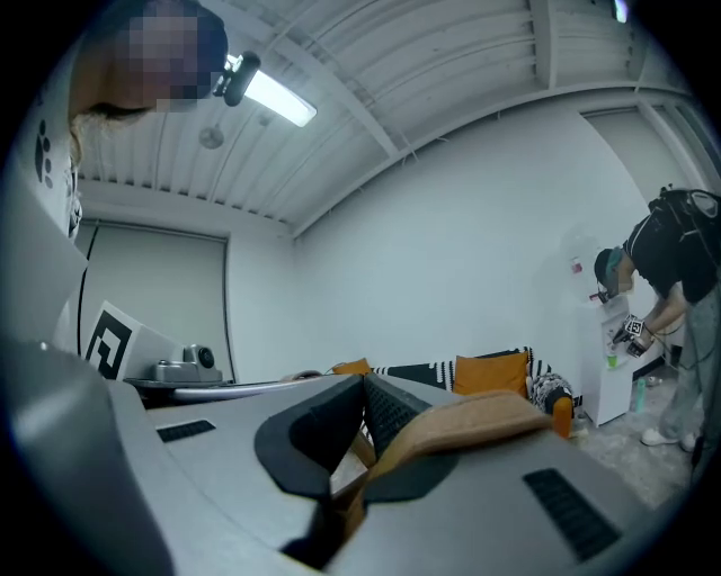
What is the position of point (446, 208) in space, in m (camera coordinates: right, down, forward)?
(0.824, -0.796, 1.503)

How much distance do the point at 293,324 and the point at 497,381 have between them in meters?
2.44

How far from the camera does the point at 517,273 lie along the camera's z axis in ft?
3.66

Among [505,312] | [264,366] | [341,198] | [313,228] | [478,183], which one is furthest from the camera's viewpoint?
[313,228]

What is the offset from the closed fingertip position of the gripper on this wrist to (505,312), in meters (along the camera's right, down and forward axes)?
(1.167, 0.137, 1.050)

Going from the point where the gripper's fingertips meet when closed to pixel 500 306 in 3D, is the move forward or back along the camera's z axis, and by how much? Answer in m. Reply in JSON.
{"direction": "forward", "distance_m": 1.077}

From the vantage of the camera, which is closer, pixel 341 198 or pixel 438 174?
pixel 438 174

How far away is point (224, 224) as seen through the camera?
185.1cm

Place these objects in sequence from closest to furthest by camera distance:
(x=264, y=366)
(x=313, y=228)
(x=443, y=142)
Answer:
(x=443, y=142) < (x=264, y=366) < (x=313, y=228)

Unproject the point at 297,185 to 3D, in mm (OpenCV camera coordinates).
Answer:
(-866, -1380, 1980)

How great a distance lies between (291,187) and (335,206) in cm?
70.6

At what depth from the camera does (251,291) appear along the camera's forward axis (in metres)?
2.01

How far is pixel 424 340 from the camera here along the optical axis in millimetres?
1543

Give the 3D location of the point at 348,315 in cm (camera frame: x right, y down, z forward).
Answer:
(-18.3, 33.3, 210.7)

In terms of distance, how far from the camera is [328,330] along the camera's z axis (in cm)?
229.7

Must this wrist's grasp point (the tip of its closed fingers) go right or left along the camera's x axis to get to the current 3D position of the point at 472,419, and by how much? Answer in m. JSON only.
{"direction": "right", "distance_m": 0.046}

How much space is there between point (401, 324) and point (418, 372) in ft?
1.64

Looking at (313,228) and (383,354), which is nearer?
(383,354)

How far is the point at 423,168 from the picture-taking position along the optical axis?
1.66 metres

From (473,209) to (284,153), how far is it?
2.04 m

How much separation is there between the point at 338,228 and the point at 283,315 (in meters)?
1.47

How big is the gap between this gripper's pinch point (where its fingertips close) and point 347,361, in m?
2.14

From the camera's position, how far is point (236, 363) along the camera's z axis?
5.357 feet

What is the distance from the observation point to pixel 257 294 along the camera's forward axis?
2066 mm

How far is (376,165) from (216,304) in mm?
2631

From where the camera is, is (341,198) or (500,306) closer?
(500,306)

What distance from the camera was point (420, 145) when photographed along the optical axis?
151.7 centimetres
